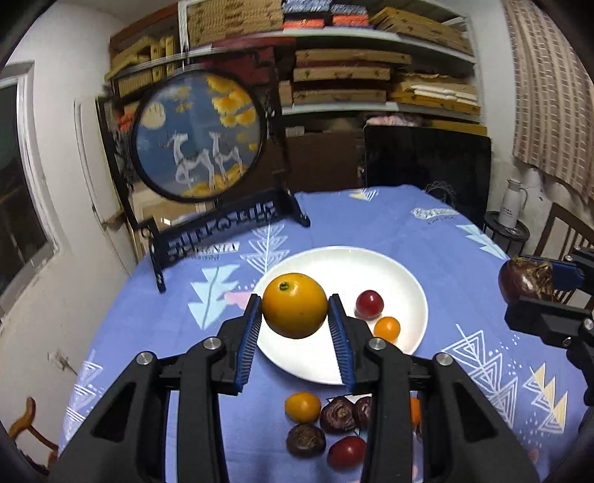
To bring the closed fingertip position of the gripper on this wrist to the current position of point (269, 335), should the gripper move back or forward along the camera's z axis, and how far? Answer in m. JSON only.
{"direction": "forward", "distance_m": 0.159}

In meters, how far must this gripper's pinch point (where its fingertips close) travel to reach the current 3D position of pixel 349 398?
0.179

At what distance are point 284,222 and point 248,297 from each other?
0.276 m

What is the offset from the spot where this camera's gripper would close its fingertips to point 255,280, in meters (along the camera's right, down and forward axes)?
(-0.071, 0.032, 0.281)

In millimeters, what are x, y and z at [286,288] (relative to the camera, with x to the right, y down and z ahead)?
(-3, 22, 109)

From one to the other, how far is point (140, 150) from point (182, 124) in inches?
4.01

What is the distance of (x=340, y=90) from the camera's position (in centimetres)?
100.6

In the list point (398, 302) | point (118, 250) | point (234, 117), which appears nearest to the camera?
point (398, 302)

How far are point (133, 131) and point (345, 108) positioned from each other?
1.089m

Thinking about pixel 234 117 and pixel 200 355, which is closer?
pixel 200 355

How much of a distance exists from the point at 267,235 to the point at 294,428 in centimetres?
43.2

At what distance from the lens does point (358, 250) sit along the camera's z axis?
1.308 ft

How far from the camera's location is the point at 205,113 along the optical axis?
1.290 ft

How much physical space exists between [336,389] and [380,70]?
4.474ft

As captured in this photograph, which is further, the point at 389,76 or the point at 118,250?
the point at 118,250

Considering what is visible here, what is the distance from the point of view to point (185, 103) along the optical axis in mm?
360

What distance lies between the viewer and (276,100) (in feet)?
1.516

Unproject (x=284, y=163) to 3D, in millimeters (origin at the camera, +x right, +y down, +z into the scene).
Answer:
(-24, -203, 548)

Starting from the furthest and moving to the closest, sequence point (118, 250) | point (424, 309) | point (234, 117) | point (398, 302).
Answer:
point (118, 250), point (234, 117), point (398, 302), point (424, 309)

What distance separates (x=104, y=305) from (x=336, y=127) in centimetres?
173.4

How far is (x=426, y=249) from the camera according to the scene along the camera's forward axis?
41.7 centimetres

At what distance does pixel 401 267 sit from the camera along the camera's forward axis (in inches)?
13.52

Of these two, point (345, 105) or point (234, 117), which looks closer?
point (234, 117)

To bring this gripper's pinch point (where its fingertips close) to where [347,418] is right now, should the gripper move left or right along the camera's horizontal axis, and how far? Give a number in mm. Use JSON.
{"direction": "right", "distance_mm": 55}

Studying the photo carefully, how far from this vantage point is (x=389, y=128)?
101.5 centimetres

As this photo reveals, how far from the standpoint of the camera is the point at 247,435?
0.603ft

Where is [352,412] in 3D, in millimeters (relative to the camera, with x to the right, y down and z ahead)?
(60, 173, 181)
